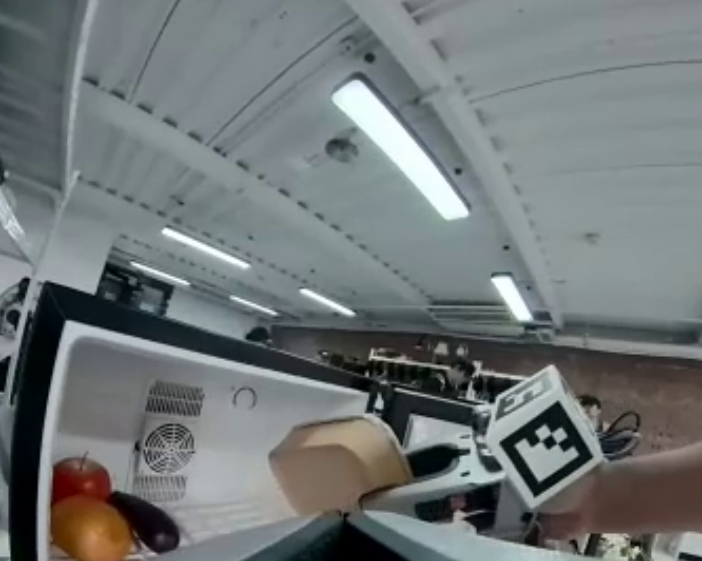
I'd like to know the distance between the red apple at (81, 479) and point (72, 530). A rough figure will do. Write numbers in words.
nine centimetres
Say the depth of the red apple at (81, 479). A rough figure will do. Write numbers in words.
twenty-four centimetres
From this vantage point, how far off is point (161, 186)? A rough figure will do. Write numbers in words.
three hundred forty-four centimetres
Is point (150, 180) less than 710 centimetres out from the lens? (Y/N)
Y
